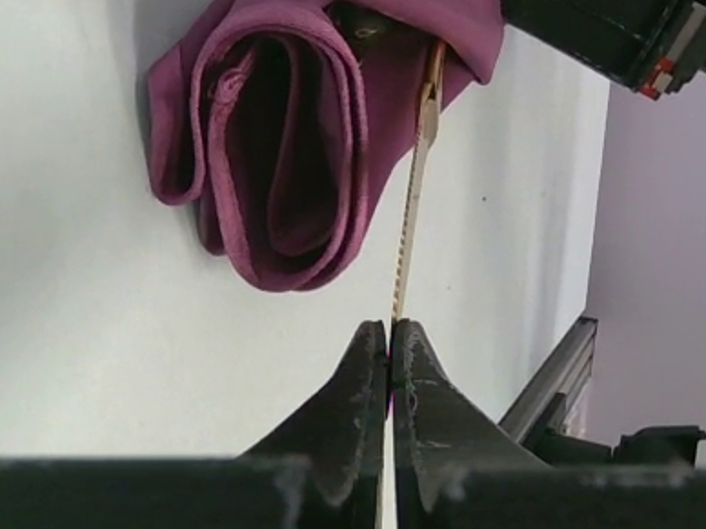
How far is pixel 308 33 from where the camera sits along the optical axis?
167 mm

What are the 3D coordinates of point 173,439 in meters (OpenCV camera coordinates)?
(-0.048, 0.047, 0.194)

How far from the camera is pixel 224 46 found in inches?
6.52

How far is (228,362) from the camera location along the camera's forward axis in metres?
0.212

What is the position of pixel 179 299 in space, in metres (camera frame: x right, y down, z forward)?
(-0.045, 0.009, 0.190)

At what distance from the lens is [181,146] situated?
0.572 feet

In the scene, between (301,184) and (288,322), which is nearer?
(301,184)

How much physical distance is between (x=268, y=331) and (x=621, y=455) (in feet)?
1.522

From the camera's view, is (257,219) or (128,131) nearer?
(128,131)

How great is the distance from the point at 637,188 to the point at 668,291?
0.133 meters

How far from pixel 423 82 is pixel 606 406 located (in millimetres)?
772

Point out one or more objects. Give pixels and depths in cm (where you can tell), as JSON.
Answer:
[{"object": "narrow case", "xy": [292, 129], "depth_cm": 19.1}, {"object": "slim golden-yellow utensil", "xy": [412, 202]}]

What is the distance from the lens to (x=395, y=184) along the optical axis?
299 millimetres

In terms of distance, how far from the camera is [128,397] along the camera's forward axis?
17.7 cm

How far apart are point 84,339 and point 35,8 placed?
70 mm

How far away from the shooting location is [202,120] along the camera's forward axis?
6.72 inches

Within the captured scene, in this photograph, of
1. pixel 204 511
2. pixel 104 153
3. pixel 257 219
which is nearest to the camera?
pixel 204 511

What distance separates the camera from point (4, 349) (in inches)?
5.70
